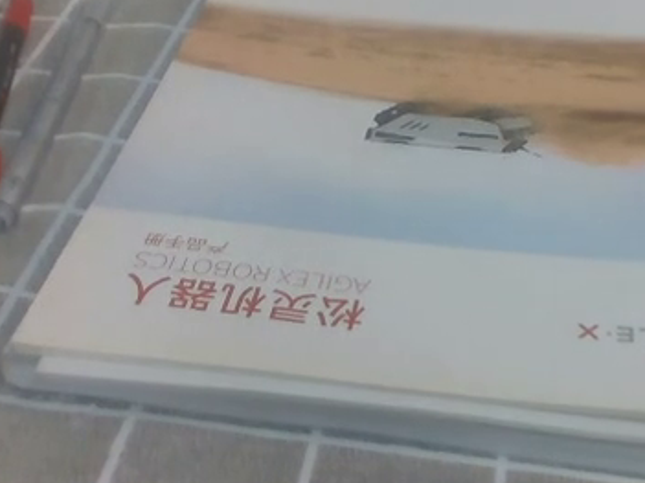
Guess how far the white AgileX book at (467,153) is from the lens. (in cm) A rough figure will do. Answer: 34 cm
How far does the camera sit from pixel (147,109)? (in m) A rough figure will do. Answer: 0.37 m
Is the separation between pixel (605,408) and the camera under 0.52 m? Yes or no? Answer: Yes
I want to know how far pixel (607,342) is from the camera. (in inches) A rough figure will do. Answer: 11 in
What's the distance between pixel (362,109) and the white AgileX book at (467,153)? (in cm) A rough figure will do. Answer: 4 cm
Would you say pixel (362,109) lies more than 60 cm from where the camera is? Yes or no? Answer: No
